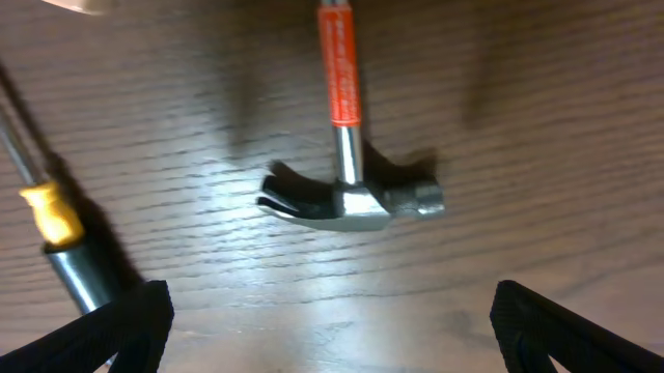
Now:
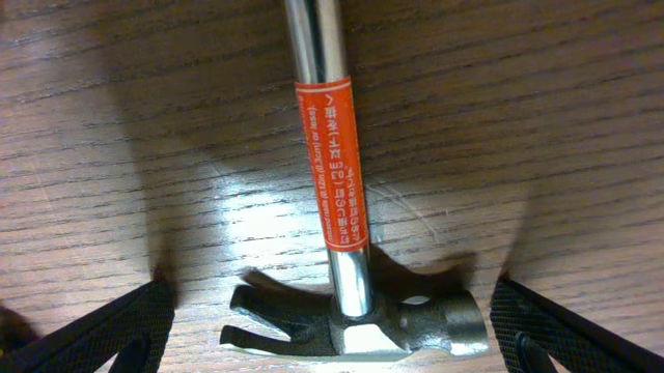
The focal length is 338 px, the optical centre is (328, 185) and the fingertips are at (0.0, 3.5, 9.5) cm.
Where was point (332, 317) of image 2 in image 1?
[335, 191]
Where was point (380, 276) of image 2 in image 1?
[369, 165]
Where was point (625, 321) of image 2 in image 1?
[543, 209]
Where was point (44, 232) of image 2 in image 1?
[127, 130]
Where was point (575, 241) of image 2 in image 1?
[505, 139]
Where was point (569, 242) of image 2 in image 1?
[500, 140]
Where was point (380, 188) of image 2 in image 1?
[369, 94]
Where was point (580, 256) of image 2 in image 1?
[510, 151]
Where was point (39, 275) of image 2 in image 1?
[118, 167]
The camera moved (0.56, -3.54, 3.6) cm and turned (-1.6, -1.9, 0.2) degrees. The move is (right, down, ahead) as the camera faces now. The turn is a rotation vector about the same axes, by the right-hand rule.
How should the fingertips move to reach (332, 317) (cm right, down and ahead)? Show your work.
In image 1: (335, 191)
Lens distortion: small
Corrected for the turn = (335, 191) rotated by (1.6, 1.9, -0.2) degrees = (346, 182)
Parallax in y = 182 - 317 = -135 px
Pixels from centre = 182 - 185 = -3 px
Depth = (focal length * move down - pixels from centre * move ahead) / parallax = (338 * (-3.54) - (-3) * 3.6) / (-135) = (-1196.52 - (-10.8)) / (-135) = -1185.72 / (-135) = 8.8 cm
Right of the camera = (x - centre x) * depth / focal length = (332 - 328) * 8.8 / 338 = 0.1 cm
Down from the camera = (y - centre y) * depth / focal length = (317 - 185) * 8.8 / 338 = 3.4 cm
Offset = (right, down, depth) - fingertips = (0.1, 3.4, 8.8) - (0.0, 3.5, 9.5) = (0.1, -0.1, -0.7) cm
Between the fingers? yes
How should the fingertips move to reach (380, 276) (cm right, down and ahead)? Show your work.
In image 1: (369, 165)
Lens distortion: small
Corrected for the turn = (369, 165) rotated by (1.6, 1.9, -0.2) degrees = (380, 155)
Parallax in y = 155 - 276 = -121 px
Pixels from centre = 155 - 185 = -30 px
Depth = (focal length * move down - pixels from centre * move ahead) / parallax = (338 * (-3.54) - (-30) * 3.6) / (-121) = (-1196.52 - (-108)) / (-121) = -1088.52 / (-121) = 9.0 cm
Right of the camera = (x - centre x) * depth / focal length = (380 - 328) * 9.0 / 338 = 1.4 cm
Down from the camera = (y - centre y) * depth / focal length = (276 - 185) * 9.0 / 338 = 2.4 cm
Offset = (right, down, depth) - fingertips = (1.4, 2.4, 9.0) - (0.0, 3.5, 9.5) = (1.4, -1.1, -0.5) cm
Between the fingers? maybe
